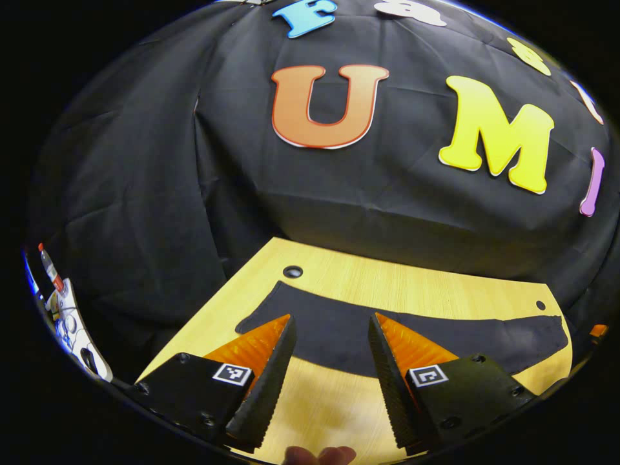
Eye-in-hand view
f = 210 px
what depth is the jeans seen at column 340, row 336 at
13.3 in or so.
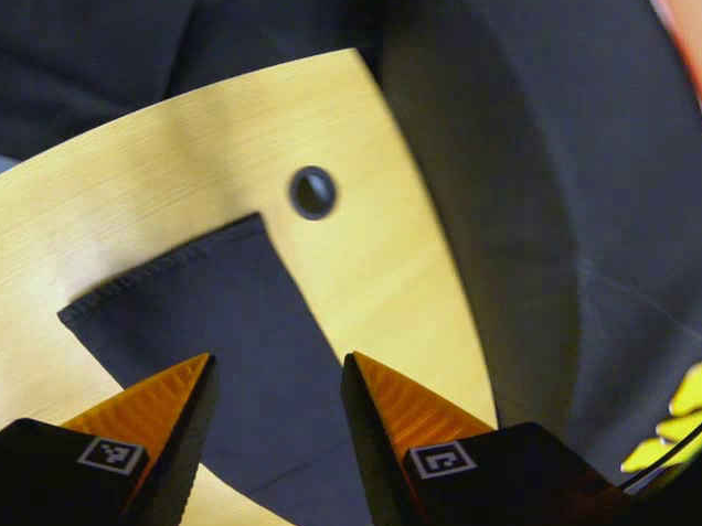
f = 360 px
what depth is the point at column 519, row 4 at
6.4 in or so.
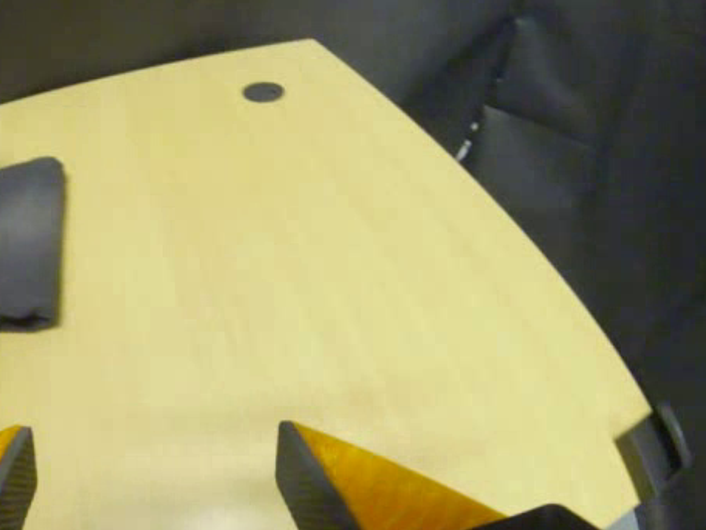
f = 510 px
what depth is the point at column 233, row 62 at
24.8 in or so.
